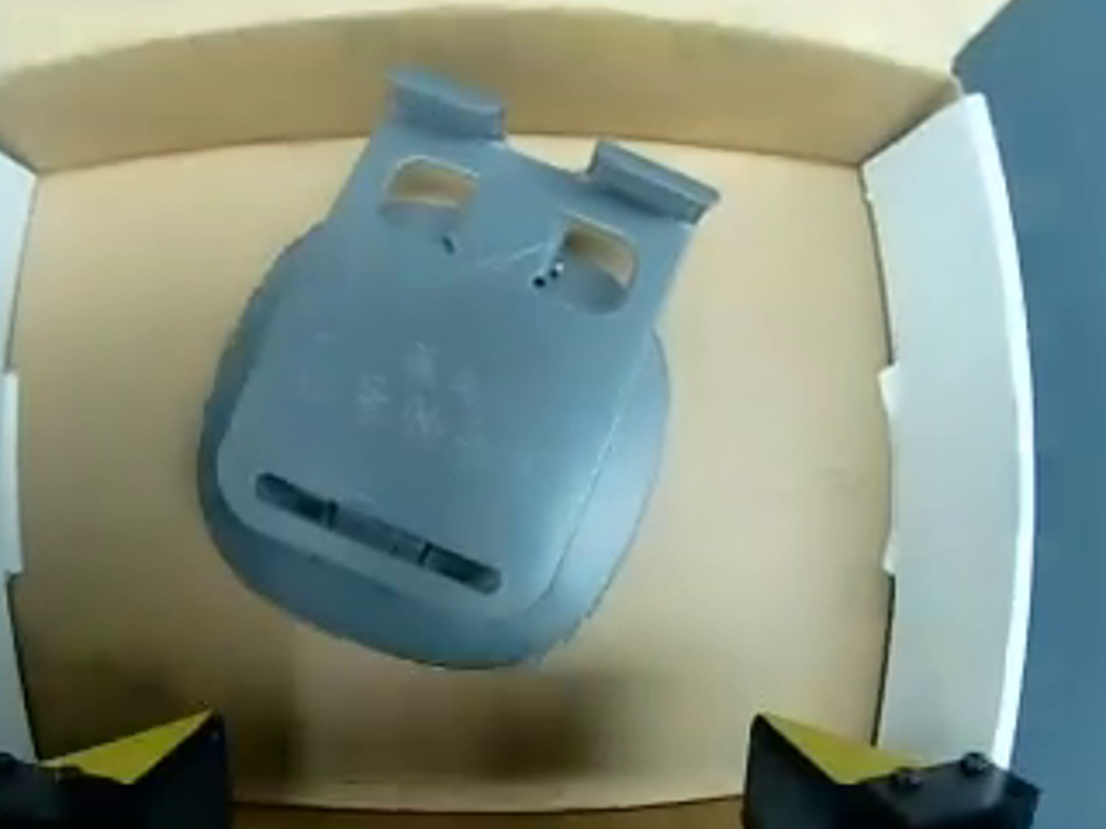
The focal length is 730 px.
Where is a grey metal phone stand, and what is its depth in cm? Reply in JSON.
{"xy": [440, 436], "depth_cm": 11.6}
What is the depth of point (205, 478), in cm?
13.5
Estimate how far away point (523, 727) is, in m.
0.140
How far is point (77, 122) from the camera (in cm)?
12.1
